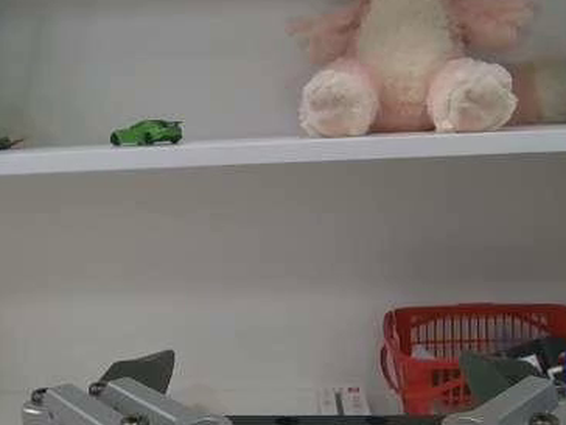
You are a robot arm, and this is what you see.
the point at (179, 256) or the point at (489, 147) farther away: The point at (179, 256)
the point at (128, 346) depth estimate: 33.0 inches
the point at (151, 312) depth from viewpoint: 32.6 inches
